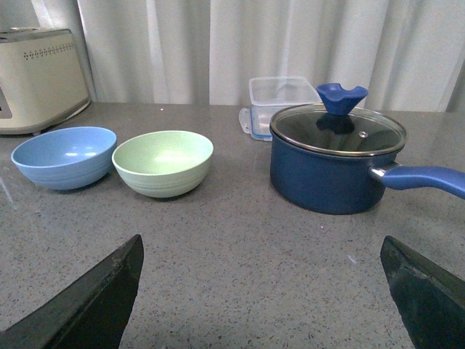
### Someone wants to drag the green bowl at (162, 163) to the blue bowl at (65, 169). Do they drag it right or left in the picture?
left

### Does pushing the gripper 400 mm ahead make its fingertips overshoot the blue bowl at (65, 169)? Yes or no?
yes

